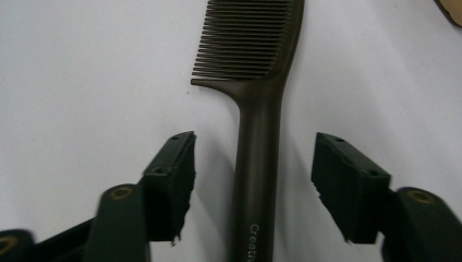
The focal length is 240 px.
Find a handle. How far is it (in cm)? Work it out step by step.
Pixel: (255, 178)
Endpoints: (234, 180), (275, 183)
Span in the image = √((275 - 234)² + (183 - 180)²) = 41 px
Real span ≈ 1.9 cm
Depth = focal length · real span / span in the image = 240 · 1.9 / 41 = 11.1 cm
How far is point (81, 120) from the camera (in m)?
0.121
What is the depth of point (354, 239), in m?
0.070
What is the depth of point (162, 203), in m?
0.065
